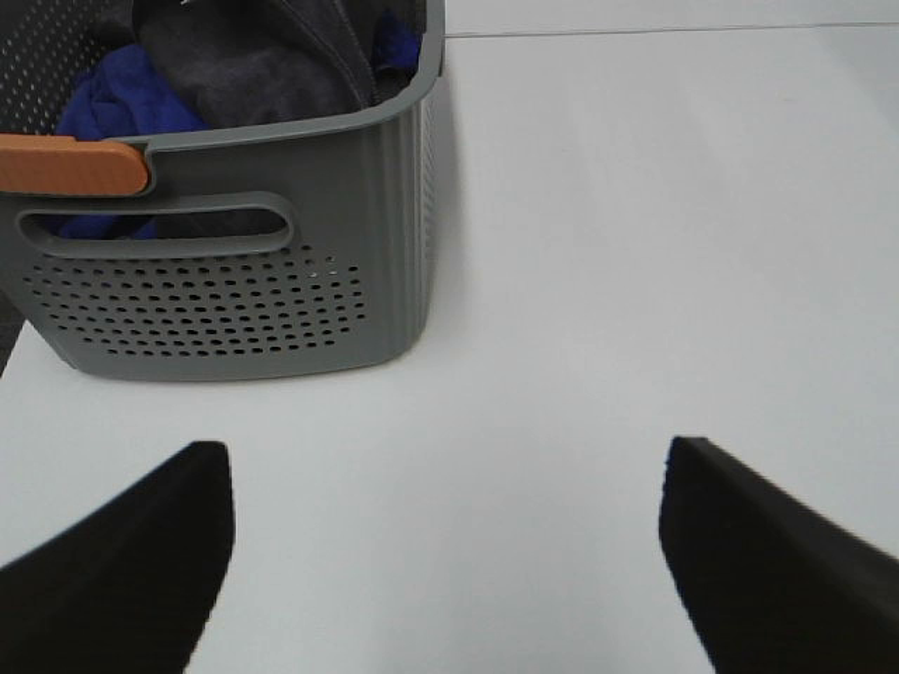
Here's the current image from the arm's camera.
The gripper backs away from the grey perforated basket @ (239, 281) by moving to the right.
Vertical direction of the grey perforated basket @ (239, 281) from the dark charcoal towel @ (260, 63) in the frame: down
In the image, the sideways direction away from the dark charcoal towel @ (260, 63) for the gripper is right.
